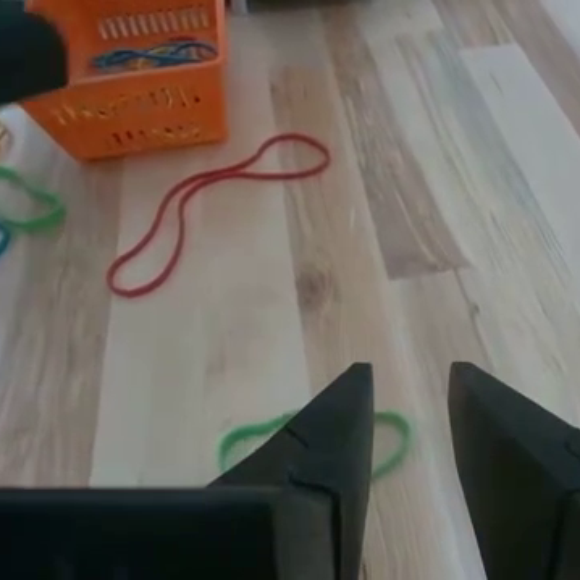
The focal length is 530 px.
How far left/right must the TCP travel to sit in line with the orange bin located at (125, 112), in m? left: 0.136 meters
Moving forward 0.31 meters along where it's aimed, does the hand stay short of the orange bin? no
As seen by the hand camera, should the hand move up or down to line up on the orange bin? up
